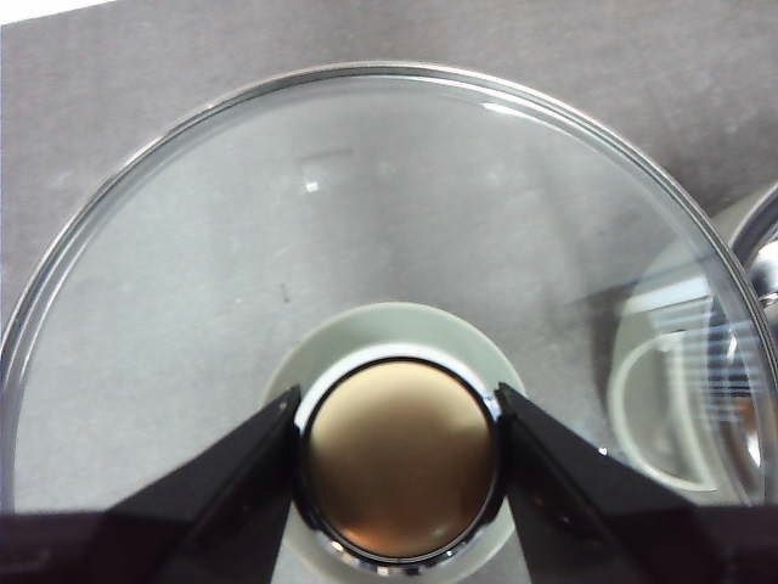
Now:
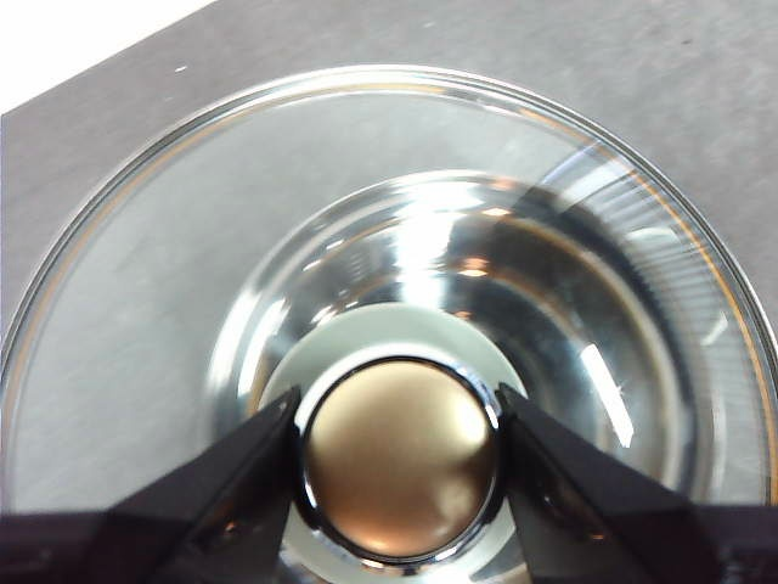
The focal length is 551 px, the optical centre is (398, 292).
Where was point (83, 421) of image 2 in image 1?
[409, 260]
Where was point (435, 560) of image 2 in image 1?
moved
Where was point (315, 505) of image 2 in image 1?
moved
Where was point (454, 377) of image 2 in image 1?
moved
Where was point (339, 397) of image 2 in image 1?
moved
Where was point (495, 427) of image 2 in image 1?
moved
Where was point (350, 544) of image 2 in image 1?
moved
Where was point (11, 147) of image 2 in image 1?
out of view
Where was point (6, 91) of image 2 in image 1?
out of view
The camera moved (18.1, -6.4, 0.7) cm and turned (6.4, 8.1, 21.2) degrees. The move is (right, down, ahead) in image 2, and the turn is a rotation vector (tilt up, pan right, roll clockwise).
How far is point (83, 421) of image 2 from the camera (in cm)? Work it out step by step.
Match in image 1: (409, 260)
Lens distortion: small
Without the rotation = (409, 260) rotated by (-6.4, -8.1, -21.2) degrees = (331, 333)
Disparity in x = 331 - 83 = 248 px
Pixels from centre = 331 - 398 = -67 px
Depth = (focal length × move right - pixels from centre × move ahead) / disparity = (551 × 18.1 - (-67) × 0.7) / 248 = (9973.1 - (-46.9)) / 248 = 10020 / 248 = 40.4 cm
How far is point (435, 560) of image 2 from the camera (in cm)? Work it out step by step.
Match in image 1: it moved, so can't triangulate
Estimated depth ≈ 10.2 cm
